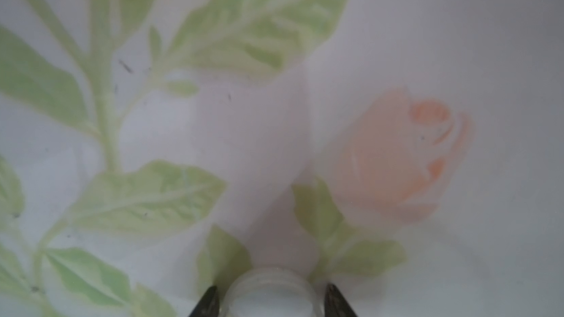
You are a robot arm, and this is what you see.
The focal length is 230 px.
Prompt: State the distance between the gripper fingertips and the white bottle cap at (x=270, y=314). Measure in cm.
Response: 0.7 centimeters

